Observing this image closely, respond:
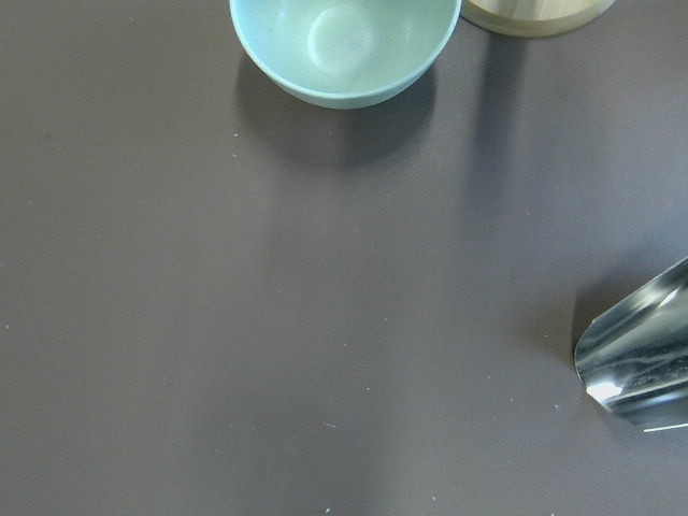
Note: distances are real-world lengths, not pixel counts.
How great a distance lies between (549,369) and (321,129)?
21.3 centimetres

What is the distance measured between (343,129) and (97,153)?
6.72 inches

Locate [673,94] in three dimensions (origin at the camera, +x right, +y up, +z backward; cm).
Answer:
(21.6, 10.7, -32.6)

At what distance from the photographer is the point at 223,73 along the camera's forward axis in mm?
346

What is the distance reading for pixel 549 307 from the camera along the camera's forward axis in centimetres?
31.2

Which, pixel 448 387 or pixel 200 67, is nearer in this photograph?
pixel 448 387

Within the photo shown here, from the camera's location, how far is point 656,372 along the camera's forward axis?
0.286 metres

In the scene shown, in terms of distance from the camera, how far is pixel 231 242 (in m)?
0.329

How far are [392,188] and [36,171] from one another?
0.246m

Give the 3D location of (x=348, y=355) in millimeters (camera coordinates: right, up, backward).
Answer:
(2, -63, -314)

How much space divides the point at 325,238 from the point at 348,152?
0.060 m

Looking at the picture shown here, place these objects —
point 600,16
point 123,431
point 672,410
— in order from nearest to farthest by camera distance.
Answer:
1. point 672,410
2. point 123,431
3. point 600,16

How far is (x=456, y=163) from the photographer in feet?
1.075

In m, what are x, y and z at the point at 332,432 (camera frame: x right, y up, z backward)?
(-0.008, -0.109, -0.308)

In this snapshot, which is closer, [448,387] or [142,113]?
[448,387]

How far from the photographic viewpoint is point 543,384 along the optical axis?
30.5 cm

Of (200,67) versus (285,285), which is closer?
(285,285)

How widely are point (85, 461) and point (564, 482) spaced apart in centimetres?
29.7

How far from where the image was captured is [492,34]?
33.9 cm

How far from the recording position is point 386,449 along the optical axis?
0.305m

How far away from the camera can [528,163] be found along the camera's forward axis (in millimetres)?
325

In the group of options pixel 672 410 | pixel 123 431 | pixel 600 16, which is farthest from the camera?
pixel 600 16

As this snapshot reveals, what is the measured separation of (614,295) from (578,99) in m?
0.130
